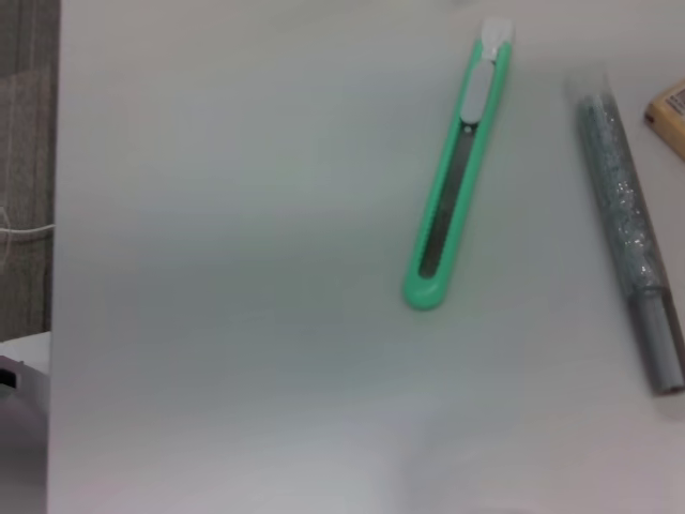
- Tell me if the point at (72, 51) is farther away than the art knife.
- Yes.
- What's the depth of the point at (428, 171) in this frame (metres)?
- 0.260 m.
